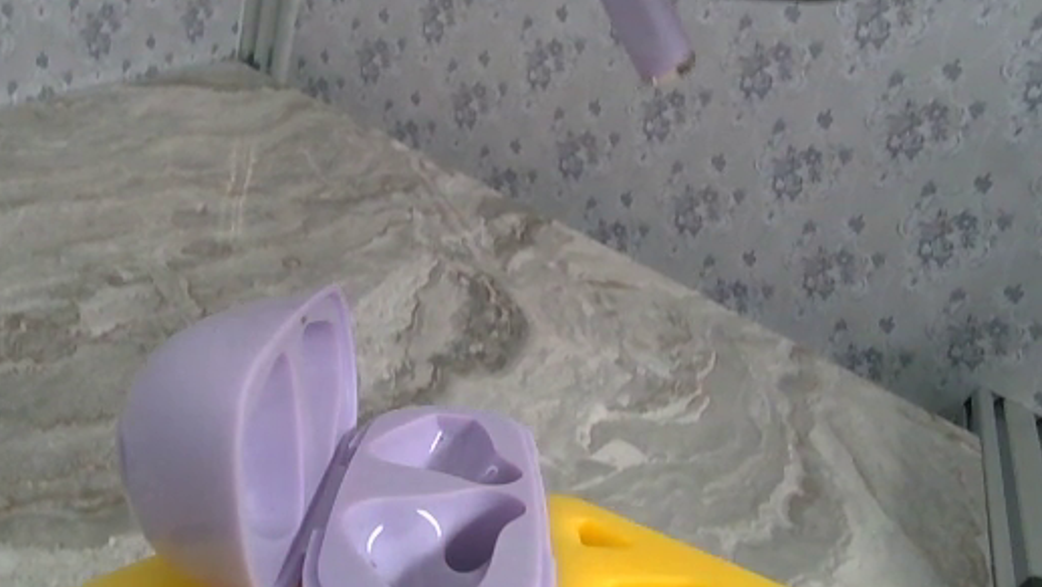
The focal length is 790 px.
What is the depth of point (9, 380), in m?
0.377
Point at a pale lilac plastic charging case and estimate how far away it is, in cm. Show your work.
Position in the image: (408, 519)
Opposite edges: (136, 510), (545, 510)
Span in the image = 545 - 136 = 409 px
Actual span ≈ 3.6 cm
Depth = focal length × actual span / span in the image = 790 × 3.6 / 409 = 7.0 cm
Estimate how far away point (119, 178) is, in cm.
55.2
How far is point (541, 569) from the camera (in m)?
0.063
